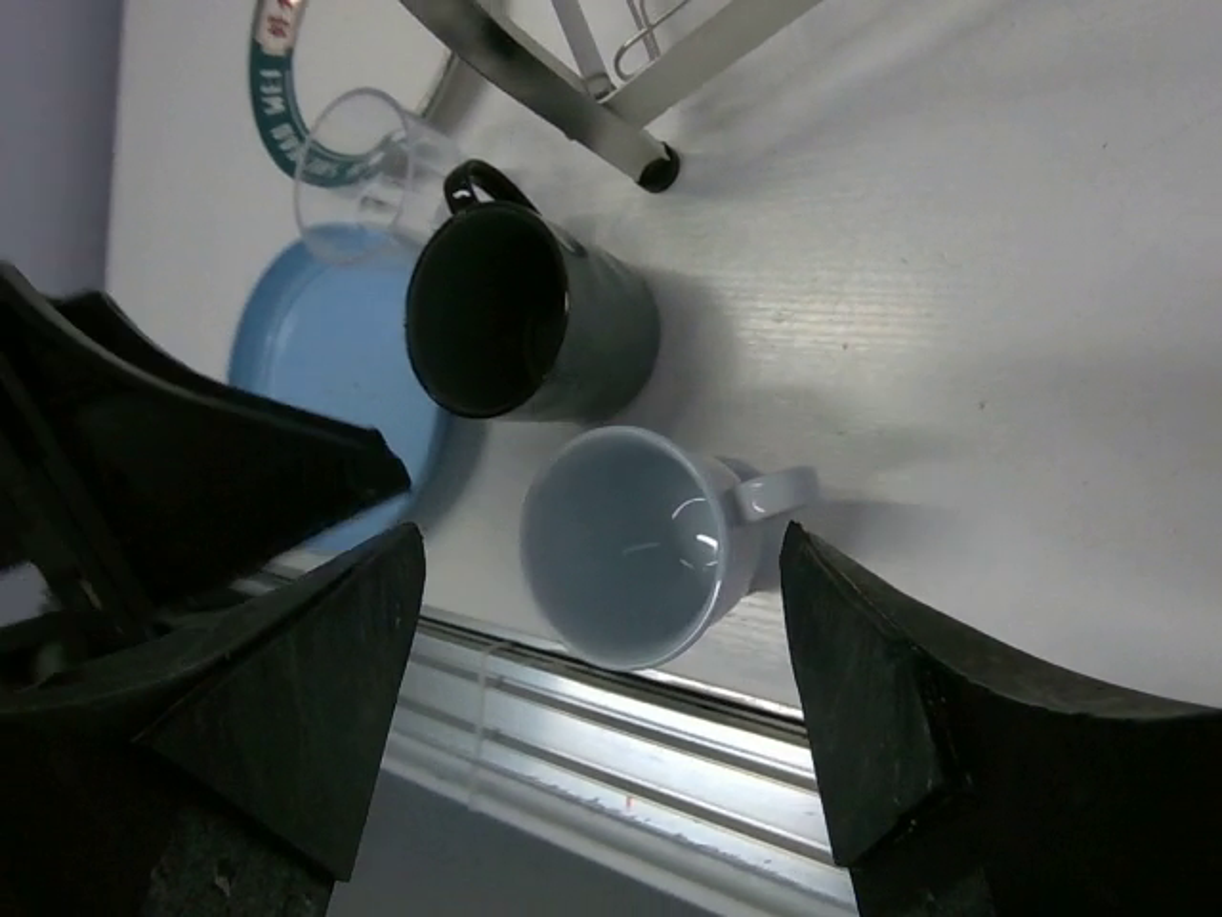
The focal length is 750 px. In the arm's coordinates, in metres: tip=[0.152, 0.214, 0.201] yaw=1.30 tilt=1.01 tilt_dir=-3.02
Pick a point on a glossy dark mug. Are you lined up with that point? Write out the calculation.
Glossy dark mug: pixel (526, 335)
Where the gripper would land if lowered straight down: (857, 507)
Error right in the picture ~ -0.166 m
Error up in the picture ~ 0.085 m
Picture right, in the arm's axes = (cos(yaw), sin(yaw)) = (cos(1.30), sin(1.30)) = (0.267, 0.964)
Picture up, in the arm's axes = (-sin(yaw), cos(yaw)) = (-0.964, 0.267)
Move = error right * picture right + error up * picture up = -0.166 * (0.267, 0.964) + 0.085 * (-0.964, 0.267) = (-0.126, -0.137) m
Target = tip + move = (0.152, 0.214) + (-0.126, -0.137) = (0.026, 0.077) m
Length of the move = sqrt((-0.126)**2 + (-0.137)**2) = 0.186 m
Lined up (within 0.02 m)? 0.186 >= 0.02, so no
